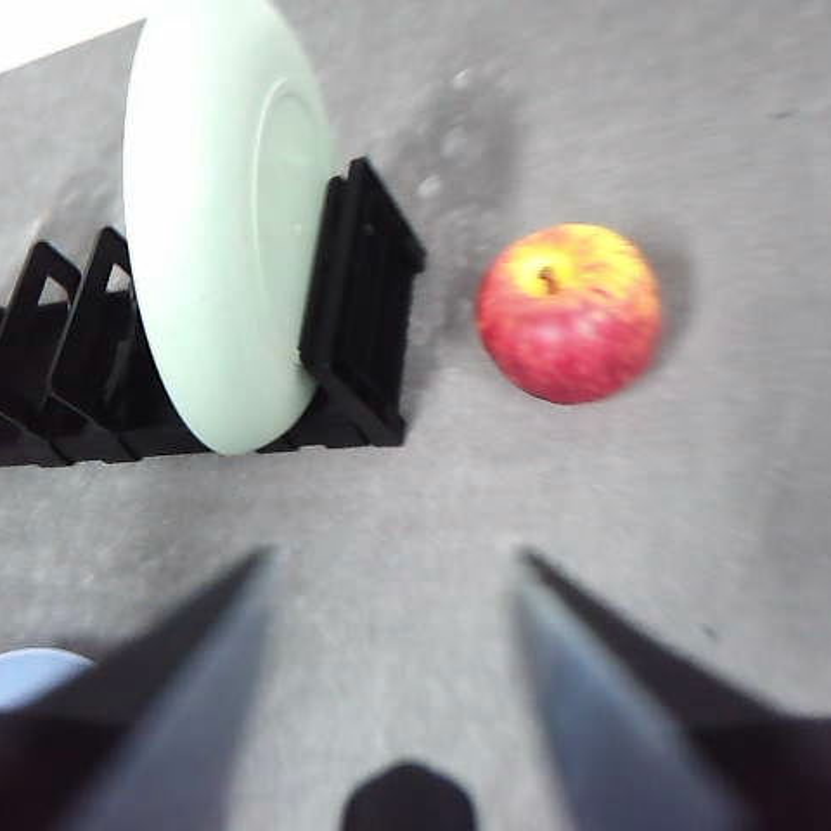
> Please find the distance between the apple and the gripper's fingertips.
about 0.196 m
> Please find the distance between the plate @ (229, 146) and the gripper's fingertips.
about 0.182 m
